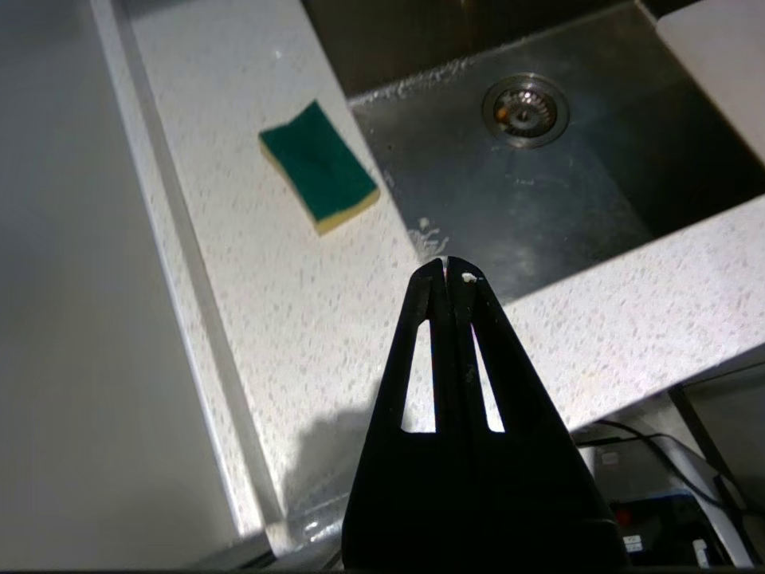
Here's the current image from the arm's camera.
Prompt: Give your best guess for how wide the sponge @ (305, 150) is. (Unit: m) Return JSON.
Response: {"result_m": 0.053}

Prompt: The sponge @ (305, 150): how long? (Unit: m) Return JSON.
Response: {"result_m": 0.095}

